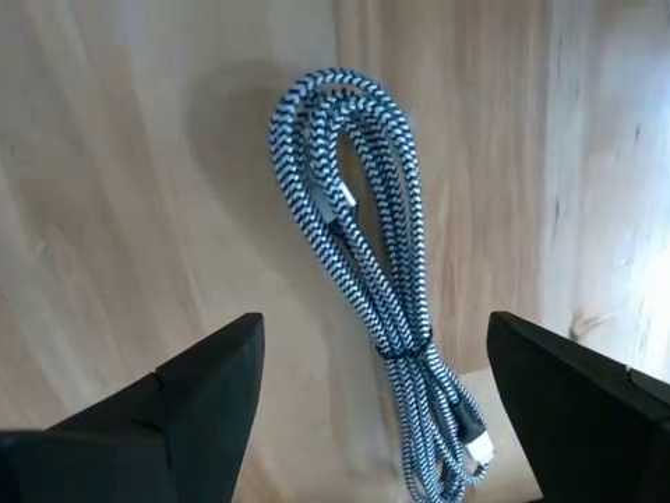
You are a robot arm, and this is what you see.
which one is more distant the point at (282, 84) or the point at (559, 291)
[1] the point at (282, 84)
[2] the point at (559, 291)
=> [2] the point at (559, 291)
Give the 3D distance separating the point at (282, 84) and the point at (7, 326).
[1] 10.7 centimetres
[2] 21.4 centimetres
=> [1] 10.7 centimetres
What is the distance between the camera and the point at (126, 278)?
[1] 22.1 centimetres
[2] 13.5 centimetres
[3] 8.2 centimetres
=> [2] 13.5 centimetres
How far into the scene is the point at (617, 74), counting from the camera?
[1] 28.4 centimetres
[2] 13.6 centimetres
=> [2] 13.6 centimetres
Please estimate how far the point at (617, 74) lies from the point at (380, 326).
[1] 21.0 centimetres
[2] 41.0 centimetres
[3] 5.5 centimetres
[4] 10.7 centimetres
=> [4] 10.7 centimetres
Estimate the camera's range to the point at (380, 326).
[1] 7.6 centimetres
[2] 4.0 centimetres
[3] 14.3 centimetres
=> [3] 14.3 centimetres
Find the distance between the point at (7, 326) and the camera.
[1] 56.8 centimetres
[2] 27.6 centimetres
[3] 117.1 centimetres
[4] 13.4 centimetres
=> [4] 13.4 centimetres
